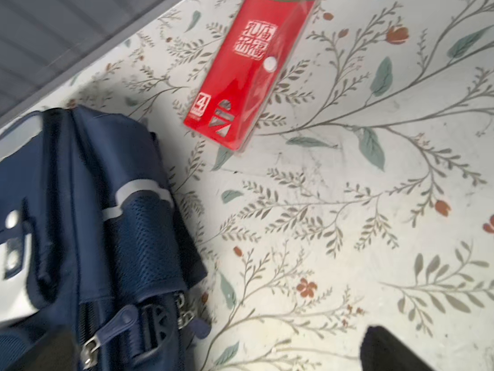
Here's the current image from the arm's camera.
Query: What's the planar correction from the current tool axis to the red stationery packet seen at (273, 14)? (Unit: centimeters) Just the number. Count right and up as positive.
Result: [6, 8]
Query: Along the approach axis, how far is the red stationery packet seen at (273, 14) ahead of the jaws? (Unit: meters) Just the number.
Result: 0.27
